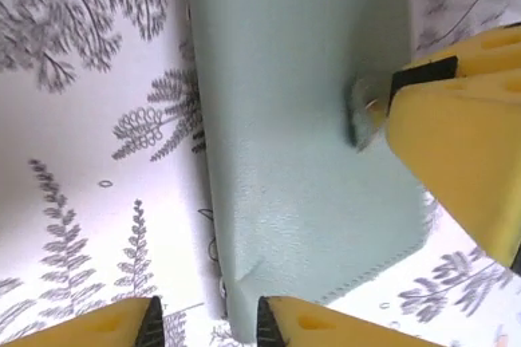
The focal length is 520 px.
Tool tip moves 30 millimeters along its heading. Still short of the small grey-green card holder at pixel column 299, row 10 afterwards?

yes

Is the tool tip left of the small grey-green card holder?

yes

Determine, in the wrist camera frame, whether the TCP must shift up or down to point straight at the small grey-green card holder.

It has to go up to point at the small grey-green card holder.

